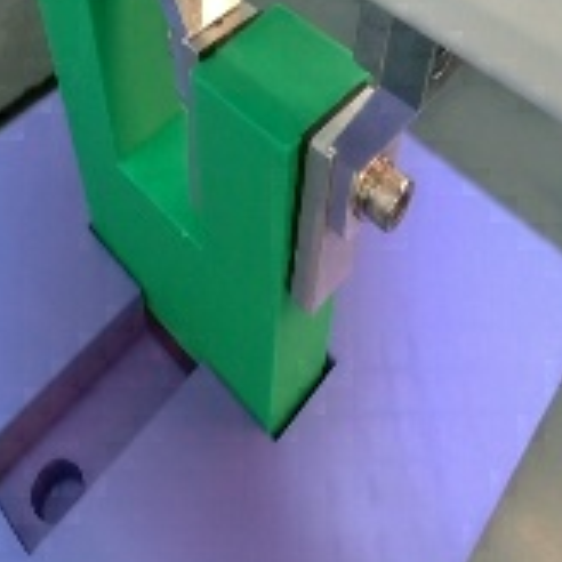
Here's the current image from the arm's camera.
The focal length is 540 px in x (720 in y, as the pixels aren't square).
Estimate the true distance between the board at pixel <436, 481> and the spot at <416, 282>.
Answer: Around 6.3 cm.
Camera distance of the spot at <460, 22>?
Answer: Around 7.2 cm.
Could you check which is nearer to the camera, the spot at <173, 364> or the board at pixel <436, 481>?
Answer: The board at pixel <436, 481>.
Say how far the spot at <460, 22> is from the spot at <364, 464>.
Answer: Around 12.9 cm.
please estimate depth for the spot at <351, 1>
Answer: Around 41.1 cm.
What is the depth value of the spot at <176, 488>?
Answer: Around 16.9 cm.
